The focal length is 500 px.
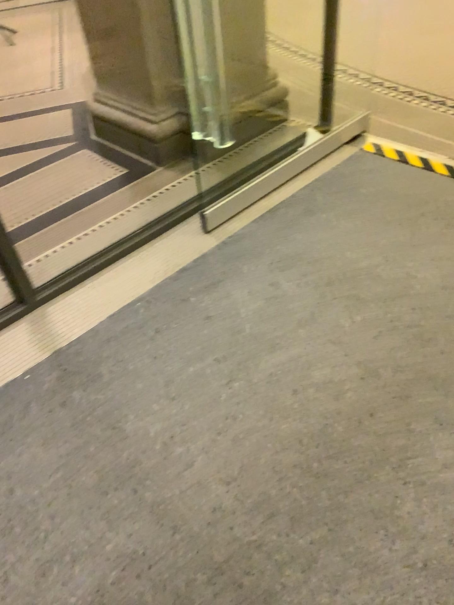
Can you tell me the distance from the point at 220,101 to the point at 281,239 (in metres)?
1.12

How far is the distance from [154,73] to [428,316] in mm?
1930

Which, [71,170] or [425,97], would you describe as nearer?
[71,170]

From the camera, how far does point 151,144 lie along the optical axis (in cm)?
281

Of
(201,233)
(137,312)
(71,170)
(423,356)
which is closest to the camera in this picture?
(423,356)

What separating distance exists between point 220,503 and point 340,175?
186 centimetres

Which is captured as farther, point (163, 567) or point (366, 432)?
point (366, 432)

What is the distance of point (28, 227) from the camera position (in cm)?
249

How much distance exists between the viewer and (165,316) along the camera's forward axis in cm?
195

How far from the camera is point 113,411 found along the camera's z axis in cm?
164

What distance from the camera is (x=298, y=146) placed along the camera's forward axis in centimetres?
288

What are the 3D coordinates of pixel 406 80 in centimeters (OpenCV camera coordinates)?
(128, -153, 355)

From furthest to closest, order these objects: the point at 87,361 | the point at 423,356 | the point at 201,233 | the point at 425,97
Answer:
1. the point at 425,97
2. the point at 201,233
3. the point at 87,361
4. the point at 423,356

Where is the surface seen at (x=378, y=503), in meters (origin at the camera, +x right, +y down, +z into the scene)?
(0.41, 0.56, 1.34)

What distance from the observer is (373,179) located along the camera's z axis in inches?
101

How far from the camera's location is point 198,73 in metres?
2.58

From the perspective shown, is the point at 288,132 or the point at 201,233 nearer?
the point at 201,233

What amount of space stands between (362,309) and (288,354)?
36 centimetres

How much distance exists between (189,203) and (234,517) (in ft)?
5.36

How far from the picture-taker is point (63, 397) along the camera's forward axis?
5.57ft

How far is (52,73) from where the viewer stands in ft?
14.4

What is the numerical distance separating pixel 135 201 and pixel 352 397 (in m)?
1.61

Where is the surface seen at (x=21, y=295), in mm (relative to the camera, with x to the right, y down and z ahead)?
(-842, -3, 2059)
